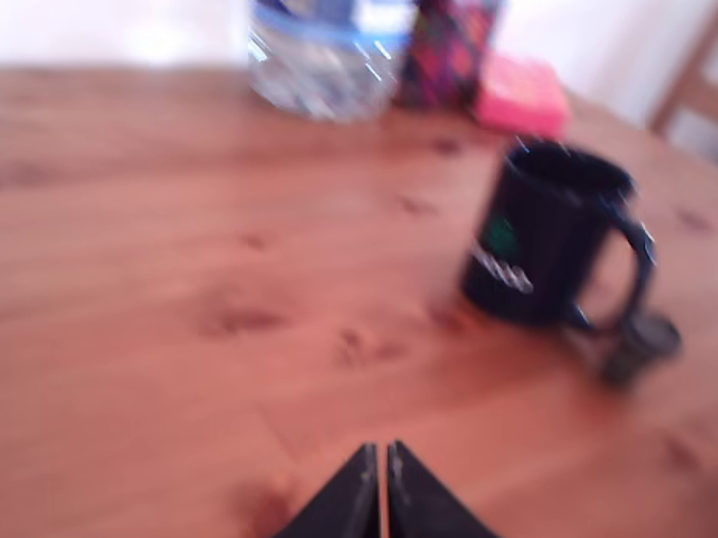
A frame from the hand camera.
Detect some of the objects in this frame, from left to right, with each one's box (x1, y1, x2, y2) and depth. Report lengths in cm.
- dark blue mug: [461, 141, 654, 332]; 39.9 cm
- pink box: [475, 53, 571, 138]; 73.1 cm
- small dark cylindrical object: [600, 312, 682, 386]; 38.5 cm

